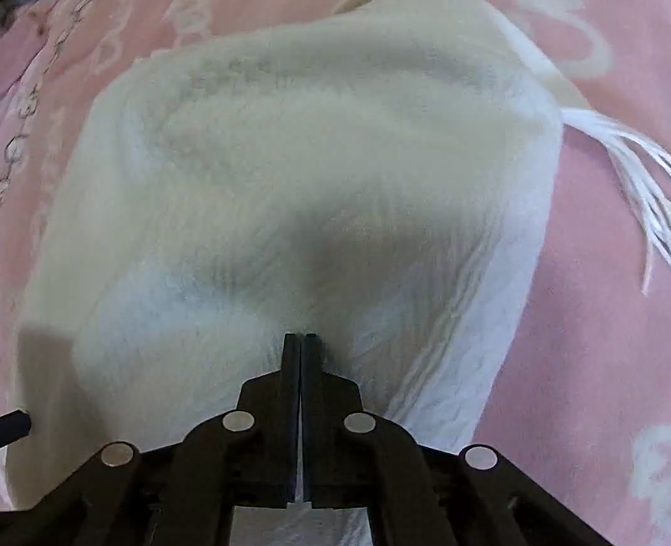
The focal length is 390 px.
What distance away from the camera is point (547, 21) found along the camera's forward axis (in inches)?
5.90

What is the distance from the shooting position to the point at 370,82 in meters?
0.145

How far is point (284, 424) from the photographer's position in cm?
8.4

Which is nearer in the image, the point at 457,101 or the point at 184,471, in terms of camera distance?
the point at 184,471

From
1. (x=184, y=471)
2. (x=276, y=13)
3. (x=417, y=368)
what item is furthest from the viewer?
(x=276, y=13)

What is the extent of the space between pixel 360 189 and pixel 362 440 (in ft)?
0.283

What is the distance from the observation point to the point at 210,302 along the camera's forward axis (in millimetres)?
151

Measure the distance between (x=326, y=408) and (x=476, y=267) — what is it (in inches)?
2.56

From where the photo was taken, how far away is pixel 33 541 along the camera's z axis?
3.9cm

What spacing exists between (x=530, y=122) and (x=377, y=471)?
4.90 inches

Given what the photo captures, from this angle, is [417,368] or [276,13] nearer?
[417,368]

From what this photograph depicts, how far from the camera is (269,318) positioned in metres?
0.143

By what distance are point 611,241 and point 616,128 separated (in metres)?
0.046

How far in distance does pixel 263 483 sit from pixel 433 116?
129 millimetres

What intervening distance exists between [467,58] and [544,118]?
0.037 metres

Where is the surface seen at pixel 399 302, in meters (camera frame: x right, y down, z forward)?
(0.021, 0.010, 0.126)

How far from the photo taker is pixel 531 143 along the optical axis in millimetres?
123

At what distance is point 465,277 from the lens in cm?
12.1

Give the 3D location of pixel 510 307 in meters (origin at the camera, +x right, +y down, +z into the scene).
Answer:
(0.058, 0.012, 0.121)

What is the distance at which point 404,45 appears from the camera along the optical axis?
0.453 ft

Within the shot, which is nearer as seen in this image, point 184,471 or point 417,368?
point 184,471

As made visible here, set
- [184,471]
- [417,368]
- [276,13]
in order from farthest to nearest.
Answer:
1. [276,13]
2. [417,368]
3. [184,471]

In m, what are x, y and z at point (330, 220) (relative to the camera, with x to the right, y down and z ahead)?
(-0.002, -0.018, 0.137)
